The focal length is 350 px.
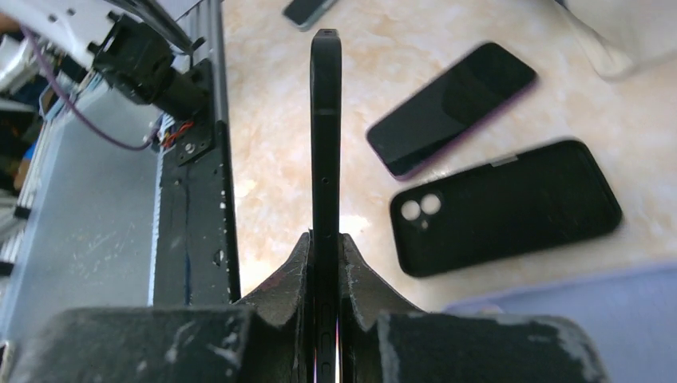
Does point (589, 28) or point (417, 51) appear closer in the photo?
point (589, 28)

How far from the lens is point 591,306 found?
0.21 meters

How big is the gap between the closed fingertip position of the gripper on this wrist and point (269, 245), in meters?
0.23

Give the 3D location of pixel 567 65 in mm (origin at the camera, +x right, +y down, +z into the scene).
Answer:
(188, -106, 280)

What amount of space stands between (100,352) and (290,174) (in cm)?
35.9

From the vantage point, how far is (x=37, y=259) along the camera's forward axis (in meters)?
0.60

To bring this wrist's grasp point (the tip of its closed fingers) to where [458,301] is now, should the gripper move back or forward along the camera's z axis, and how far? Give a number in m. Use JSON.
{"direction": "forward", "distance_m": 0.104}

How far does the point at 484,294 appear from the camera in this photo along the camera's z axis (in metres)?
0.25

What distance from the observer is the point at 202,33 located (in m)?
0.63

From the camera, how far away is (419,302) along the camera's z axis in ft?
0.88

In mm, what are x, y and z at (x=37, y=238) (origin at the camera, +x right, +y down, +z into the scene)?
(-554, 83, 628)

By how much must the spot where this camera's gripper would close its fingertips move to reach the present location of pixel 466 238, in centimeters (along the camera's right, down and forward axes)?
(10.2, 1.4, 11.4)

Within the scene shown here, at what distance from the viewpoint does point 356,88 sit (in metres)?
0.39

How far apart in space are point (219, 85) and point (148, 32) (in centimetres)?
12.4

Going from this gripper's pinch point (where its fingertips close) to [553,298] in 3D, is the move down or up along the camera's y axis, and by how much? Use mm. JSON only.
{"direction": "down", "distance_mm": 48}

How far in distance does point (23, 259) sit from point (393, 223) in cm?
71.2

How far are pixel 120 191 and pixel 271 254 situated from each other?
34.8cm

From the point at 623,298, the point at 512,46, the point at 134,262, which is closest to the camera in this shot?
the point at 623,298

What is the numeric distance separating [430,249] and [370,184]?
0.291ft

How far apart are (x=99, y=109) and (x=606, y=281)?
88.1 centimetres

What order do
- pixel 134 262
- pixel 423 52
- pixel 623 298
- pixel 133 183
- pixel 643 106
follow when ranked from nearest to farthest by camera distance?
pixel 623 298
pixel 643 106
pixel 423 52
pixel 134 262
pixel 133 183

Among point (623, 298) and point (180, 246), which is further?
point (180, 246)

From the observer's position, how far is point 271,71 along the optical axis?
1.579 feet

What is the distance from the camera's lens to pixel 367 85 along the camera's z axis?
1.251 ft

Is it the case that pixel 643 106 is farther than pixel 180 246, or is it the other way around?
pixel 180 246

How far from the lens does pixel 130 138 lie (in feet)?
1.99

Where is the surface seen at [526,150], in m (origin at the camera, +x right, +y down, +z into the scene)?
(0.144, -0.033, 0.264)
